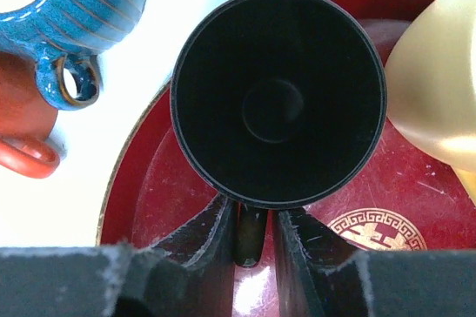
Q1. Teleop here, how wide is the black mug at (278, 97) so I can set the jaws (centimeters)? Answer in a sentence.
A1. The black mug at (278, 97) measures 6.6 centimeters across.

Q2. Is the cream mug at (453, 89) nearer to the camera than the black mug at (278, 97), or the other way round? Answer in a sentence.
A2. Measured from the camera, the closer of the black mug at (278, 97) and the cream mug at (453, 89) is the cream mug.

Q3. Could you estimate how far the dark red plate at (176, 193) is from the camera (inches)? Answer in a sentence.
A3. Relative to the camera, the dark red plate at (176, 193) sits at a depth of 7.7 inches.

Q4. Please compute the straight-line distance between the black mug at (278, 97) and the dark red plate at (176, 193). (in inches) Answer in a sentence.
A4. In the real scene, the black mug at (278, 97) and the dark red plate at (176, 193) are separated by 3.2 inches, point to point.

